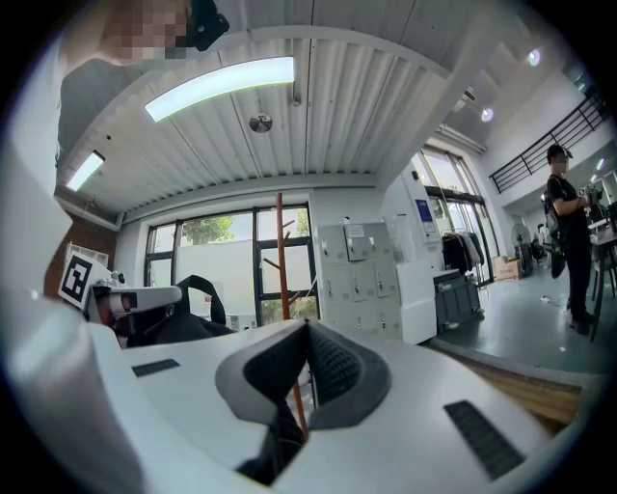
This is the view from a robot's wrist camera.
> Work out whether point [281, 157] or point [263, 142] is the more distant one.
point [281, 157]
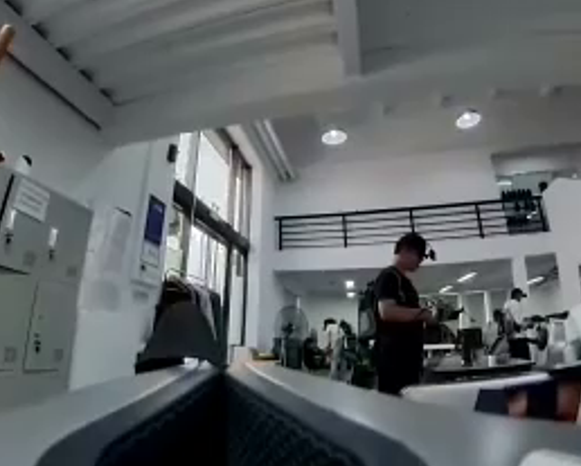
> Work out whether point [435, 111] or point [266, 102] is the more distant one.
point [435, 111]
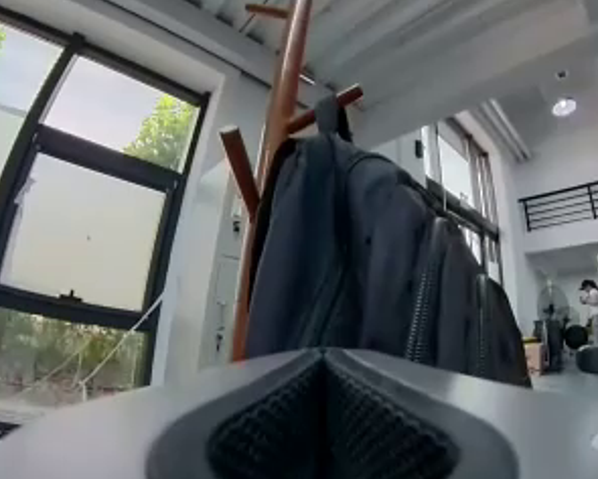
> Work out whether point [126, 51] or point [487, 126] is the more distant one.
point [487, 126]
